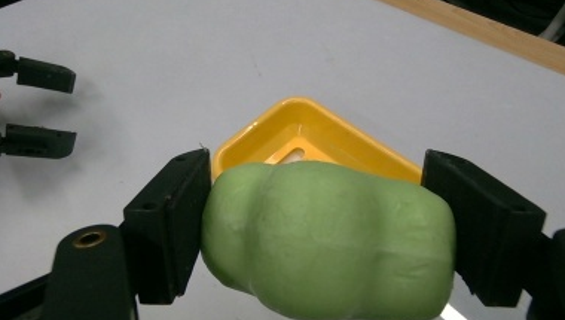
<question>The dish near (x=308, y=140) is how far from the camera?</question>
<answer>9.7 inches</answer>
<question>How far away does the point at (x=480, y=206) sit from the point where this was shot?</question>
<answer>2.8 inches</answer>
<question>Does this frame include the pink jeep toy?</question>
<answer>No</answer>
